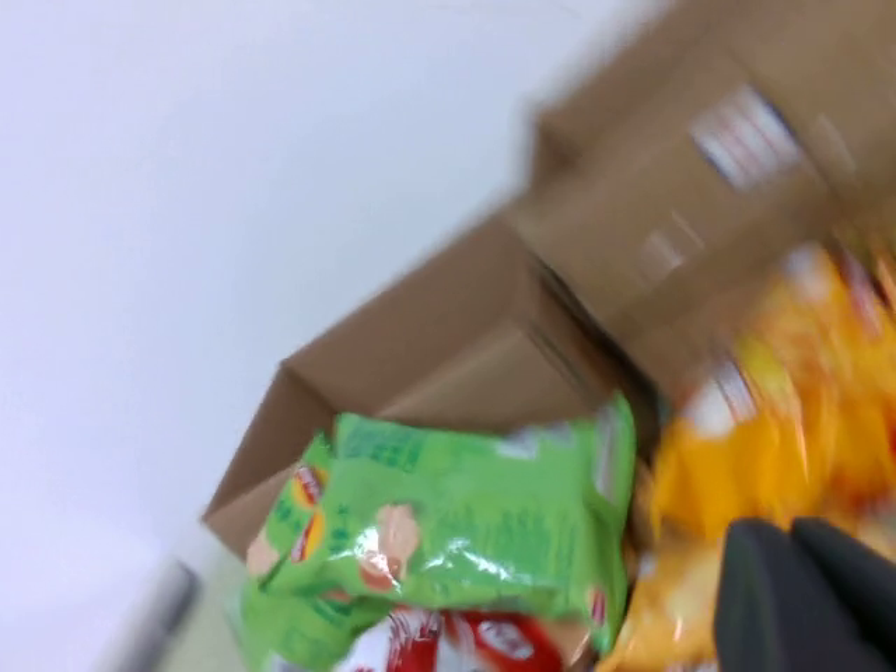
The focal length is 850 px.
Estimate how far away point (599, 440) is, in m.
0.458
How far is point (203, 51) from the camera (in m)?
0.642
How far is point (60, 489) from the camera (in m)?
0.943
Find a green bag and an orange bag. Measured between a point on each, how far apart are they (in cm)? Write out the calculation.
Green bag: at (448, 525), depth ~ 44.0 cm
Orange bag: at (784, 420), depth ~ 40.3 cm
Difference in the image plane ~ 16.8 cm
Depth difference = 44.0 - 40.3 = 3.7 cm
Distance = sqrt(difference in the image plane**2 + depth difference**2) = sqrt(16.8**2 + 3.7**2) = 17.2 cm
